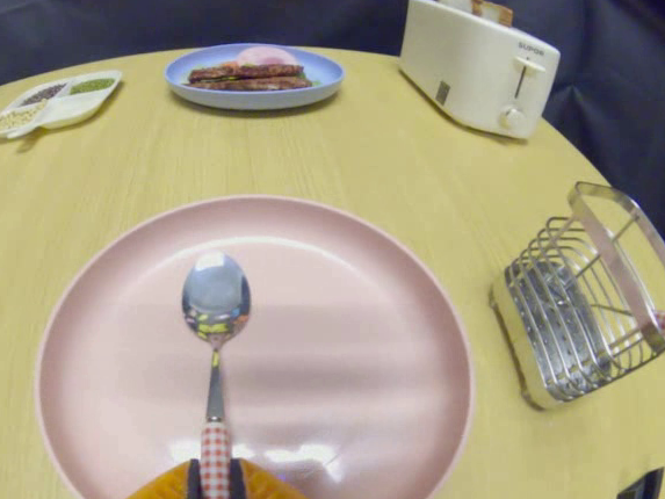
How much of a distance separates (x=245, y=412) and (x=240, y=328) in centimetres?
4.7

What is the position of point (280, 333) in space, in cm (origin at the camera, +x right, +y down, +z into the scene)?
(-2.4, 4.6, 17.5)

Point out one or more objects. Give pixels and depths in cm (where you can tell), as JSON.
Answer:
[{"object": "spoon", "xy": [215, 344], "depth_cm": 16.3}, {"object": "white toaster", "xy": [475, 65]}, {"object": "wire cutlery holder", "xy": [571, 313]}, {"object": "divided white dish", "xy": [56, 102], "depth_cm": 31.7}, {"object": "pink plate", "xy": [375, 344], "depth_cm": 17.9}]

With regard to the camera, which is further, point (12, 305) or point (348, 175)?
point (348, 175)

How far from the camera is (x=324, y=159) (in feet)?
0.993

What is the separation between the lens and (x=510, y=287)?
210 mm

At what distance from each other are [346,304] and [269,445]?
0.292ft

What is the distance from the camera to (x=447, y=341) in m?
0.174

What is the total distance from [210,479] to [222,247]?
14.0 centimetres

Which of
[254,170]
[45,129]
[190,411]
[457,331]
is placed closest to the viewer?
[190,411]

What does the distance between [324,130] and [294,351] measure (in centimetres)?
25.2

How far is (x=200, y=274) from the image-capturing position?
0.184 metres

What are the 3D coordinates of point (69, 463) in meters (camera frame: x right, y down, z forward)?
(-0.096, 0.094, 0.093)

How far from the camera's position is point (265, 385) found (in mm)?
155

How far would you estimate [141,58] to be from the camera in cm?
47.5

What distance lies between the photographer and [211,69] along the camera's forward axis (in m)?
0.340

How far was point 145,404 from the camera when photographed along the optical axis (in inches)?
5.28

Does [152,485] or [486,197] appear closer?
[152,485]
